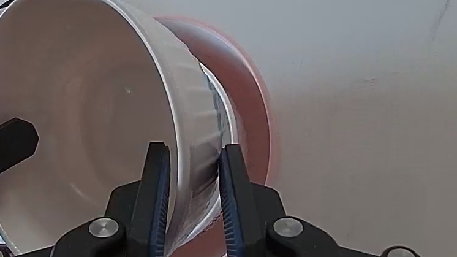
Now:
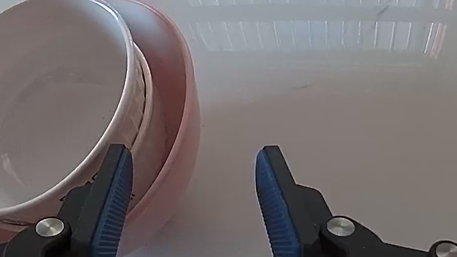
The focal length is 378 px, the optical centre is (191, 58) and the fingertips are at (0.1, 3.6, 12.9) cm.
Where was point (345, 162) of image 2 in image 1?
[400, 167]
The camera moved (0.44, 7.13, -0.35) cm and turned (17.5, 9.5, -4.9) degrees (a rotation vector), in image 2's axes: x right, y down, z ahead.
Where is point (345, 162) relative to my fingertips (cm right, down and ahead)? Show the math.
In image 1: (400, 167)
Lens distortion: significant, but it mostly cancels in the depth
Corrected for the turn = (400, 167) rotated by (-17.5, -9.5, 4.9) degrees = (333, 311)
Parallax in y = 311 - 162 = 149 px
Pixels from centre = 311 - 58 = 253 px
Depth = (focal length * move down - pixels from centre * move ahead) / parallax = (378 * 7.13 - 253 * (-0.35)) / 149 = (2695.14 - (-88.55)) / 149 = 2783.69 / 149 = 18.7 cm
Right of the camera: about 8.4 cm
Down from the camera: about 5.6 cm
From the fingertips = (right, down, depth) - fingertips = (8.4, 5.6, 18.7) - (0.1, 3.6, 12.9) = (8.3, 2.0, 5.8) cm
Between the fingers? no
